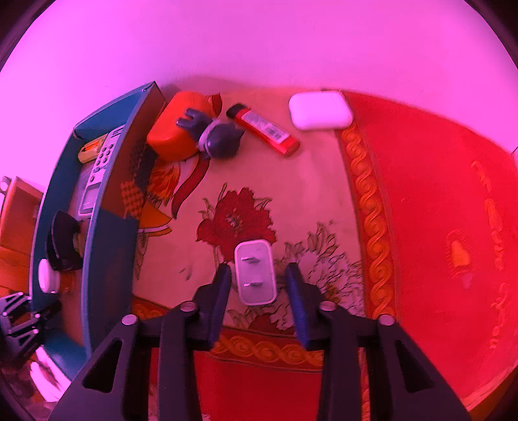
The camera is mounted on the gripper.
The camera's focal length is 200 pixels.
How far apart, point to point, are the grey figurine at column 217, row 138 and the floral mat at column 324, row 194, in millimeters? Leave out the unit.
93
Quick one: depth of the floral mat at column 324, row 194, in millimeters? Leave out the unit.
144
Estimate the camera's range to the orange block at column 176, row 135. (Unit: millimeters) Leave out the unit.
144
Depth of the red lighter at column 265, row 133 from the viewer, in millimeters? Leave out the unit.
159
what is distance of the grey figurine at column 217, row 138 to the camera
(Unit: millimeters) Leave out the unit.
144
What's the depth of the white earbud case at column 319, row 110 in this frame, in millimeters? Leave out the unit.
150
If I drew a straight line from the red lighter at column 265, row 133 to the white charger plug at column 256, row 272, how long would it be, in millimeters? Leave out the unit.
113
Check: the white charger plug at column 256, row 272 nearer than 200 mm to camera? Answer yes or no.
yes
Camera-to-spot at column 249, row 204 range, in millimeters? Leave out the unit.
151
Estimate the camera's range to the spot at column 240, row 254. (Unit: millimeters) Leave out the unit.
126
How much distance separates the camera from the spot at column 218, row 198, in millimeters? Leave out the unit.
157
